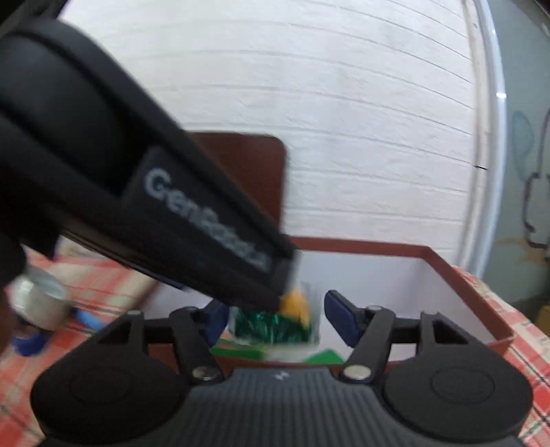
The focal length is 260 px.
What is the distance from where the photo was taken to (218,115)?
410 millimetres

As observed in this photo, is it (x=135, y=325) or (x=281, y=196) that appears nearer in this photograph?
(x=135, y=325)

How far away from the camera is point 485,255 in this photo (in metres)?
0.52

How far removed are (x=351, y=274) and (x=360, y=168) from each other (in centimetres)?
25.6

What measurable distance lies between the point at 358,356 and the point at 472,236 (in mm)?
657

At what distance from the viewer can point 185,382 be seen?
5.2cm

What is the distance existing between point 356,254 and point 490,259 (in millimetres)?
578

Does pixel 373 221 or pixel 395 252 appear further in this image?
pixel 373 221

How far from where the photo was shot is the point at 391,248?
0.921ft

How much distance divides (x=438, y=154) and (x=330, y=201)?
28.2 cm

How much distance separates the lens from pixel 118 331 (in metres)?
0.07

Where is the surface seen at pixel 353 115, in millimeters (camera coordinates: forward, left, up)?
(432, -136, 232)

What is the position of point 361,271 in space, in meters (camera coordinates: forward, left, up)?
(0.290, -0.094, -0.040)

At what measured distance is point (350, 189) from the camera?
475 mm

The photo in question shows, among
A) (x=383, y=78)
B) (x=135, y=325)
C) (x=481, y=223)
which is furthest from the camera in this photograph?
(x=481, y=223)

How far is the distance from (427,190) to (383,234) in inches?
5.71

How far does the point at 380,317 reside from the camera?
0.09m

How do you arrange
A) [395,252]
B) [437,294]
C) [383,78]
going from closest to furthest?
[437,294]
[395,252]
[383,78]

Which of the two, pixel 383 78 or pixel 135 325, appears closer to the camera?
pixel 135 325

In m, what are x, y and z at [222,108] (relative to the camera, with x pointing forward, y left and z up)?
(0.407, 0.105, 0.230)

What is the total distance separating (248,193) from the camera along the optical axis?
0.44 metres

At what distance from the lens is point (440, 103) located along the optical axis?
0.43 metres

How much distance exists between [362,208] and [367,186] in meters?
0.04
